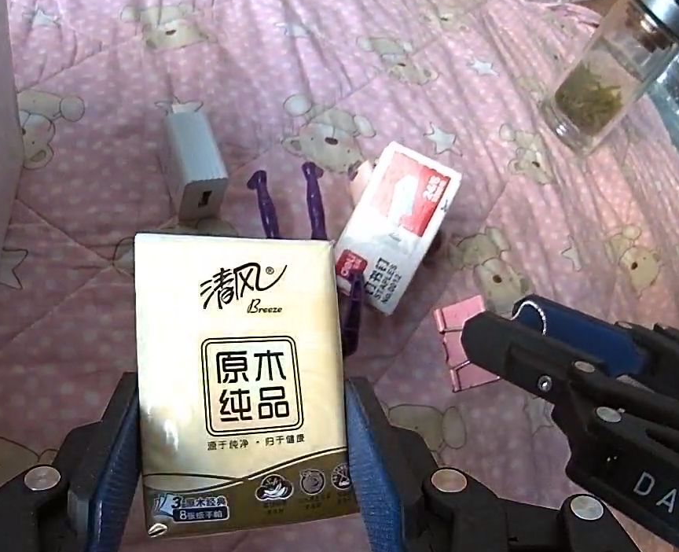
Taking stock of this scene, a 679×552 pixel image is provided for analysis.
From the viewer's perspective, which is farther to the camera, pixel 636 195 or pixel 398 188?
pixel 636 195

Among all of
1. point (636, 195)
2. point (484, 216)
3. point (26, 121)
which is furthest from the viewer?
point (636, 195)

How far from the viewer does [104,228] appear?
0.197m

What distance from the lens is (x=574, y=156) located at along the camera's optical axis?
39.7 centimetres

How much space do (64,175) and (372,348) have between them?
0.168 meters

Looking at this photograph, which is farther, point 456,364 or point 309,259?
point 456,364

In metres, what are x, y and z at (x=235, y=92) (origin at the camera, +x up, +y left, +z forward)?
(0.108, 0.058, 0.266)

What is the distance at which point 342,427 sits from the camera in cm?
11.6

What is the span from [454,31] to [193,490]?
0.450 metres

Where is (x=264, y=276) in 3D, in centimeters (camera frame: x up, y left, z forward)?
(0.0, 1.8, 11.8)

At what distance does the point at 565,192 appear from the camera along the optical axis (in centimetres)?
35.6

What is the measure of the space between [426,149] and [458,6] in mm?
255

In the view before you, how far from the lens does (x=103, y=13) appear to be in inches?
10.25

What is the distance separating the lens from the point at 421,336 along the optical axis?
0.238 metres

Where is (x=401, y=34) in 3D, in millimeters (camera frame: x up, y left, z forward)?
(202, -61, 376)

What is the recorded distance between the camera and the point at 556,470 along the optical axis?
9.27 inches

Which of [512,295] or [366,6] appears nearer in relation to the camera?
[512,295]

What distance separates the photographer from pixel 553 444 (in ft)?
0.794

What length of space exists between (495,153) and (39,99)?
30.4 centimetres

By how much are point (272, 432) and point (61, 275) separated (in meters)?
0.129

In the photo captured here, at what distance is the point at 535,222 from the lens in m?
0.320

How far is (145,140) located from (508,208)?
232 millimetres

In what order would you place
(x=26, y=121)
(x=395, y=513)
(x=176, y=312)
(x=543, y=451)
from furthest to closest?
(x=543, y=451) → (x=26, y=121) → (x=176, y=312) → (x=395, y=513)
